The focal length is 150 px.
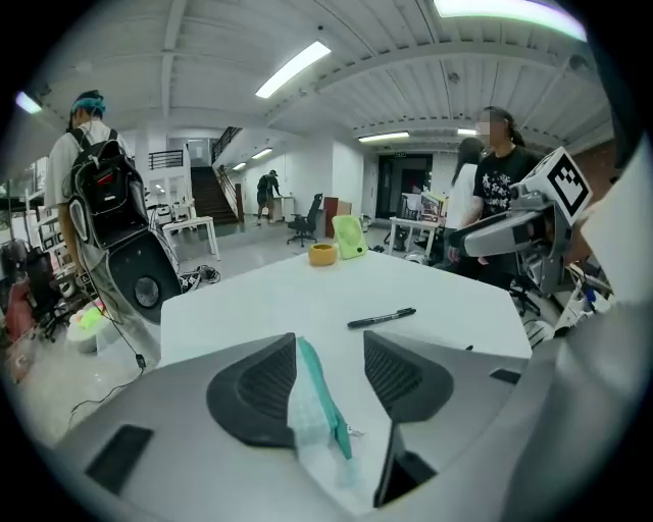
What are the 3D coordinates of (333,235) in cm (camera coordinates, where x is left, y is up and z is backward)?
(-12.6, 61.3, -363.2)

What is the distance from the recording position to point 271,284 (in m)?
0.383

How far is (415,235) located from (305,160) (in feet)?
10.963

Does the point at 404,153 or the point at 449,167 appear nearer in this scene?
the point at 449,167

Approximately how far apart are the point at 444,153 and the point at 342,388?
18.091 feet

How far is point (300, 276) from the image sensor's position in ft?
1.398

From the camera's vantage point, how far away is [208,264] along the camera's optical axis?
2170 millimetres

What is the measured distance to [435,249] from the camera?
73.92 inches

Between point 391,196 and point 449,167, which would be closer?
point 449,167

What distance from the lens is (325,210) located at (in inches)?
139.98

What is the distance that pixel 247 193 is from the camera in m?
5.084

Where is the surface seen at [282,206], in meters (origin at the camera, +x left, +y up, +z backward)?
(1.280, 1.522, -4.088)

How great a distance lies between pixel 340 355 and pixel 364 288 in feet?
0.665

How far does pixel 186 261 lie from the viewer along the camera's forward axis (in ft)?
7.316

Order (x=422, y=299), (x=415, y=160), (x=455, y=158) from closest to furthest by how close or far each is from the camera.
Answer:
1. (x=422, y=299)
2. (x=455, y=158)
3. (x=415, y=160)

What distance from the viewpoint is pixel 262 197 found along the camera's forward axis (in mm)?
3592

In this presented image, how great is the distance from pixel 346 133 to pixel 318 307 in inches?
171.16
